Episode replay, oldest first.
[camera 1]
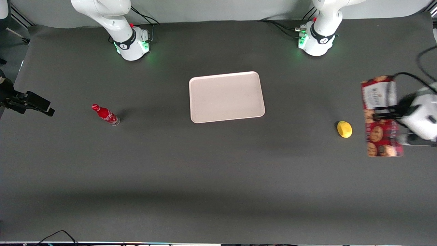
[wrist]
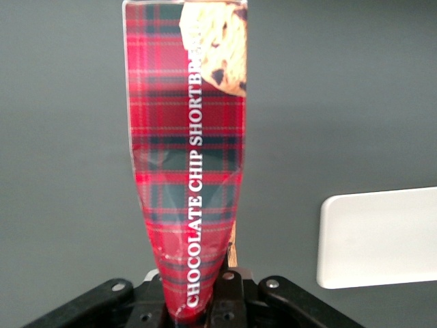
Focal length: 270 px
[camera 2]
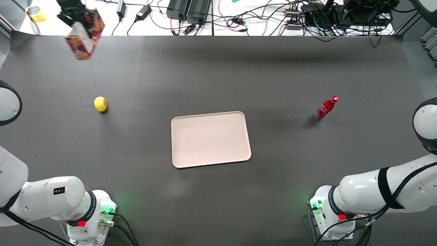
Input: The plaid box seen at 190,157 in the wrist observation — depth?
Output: 8.2 centimetres
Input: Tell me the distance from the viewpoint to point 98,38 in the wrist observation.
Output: 47.2 centimetres
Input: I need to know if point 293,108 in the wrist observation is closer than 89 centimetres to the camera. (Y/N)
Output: Y
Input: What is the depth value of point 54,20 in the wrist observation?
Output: 46.1 centimetres
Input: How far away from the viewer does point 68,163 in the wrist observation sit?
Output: 54.9 centimetres
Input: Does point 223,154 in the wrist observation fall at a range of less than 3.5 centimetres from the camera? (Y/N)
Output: N
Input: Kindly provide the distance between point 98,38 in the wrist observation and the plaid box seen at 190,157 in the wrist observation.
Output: 49.9 centimetres
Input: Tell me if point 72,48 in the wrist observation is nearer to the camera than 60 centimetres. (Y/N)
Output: Y
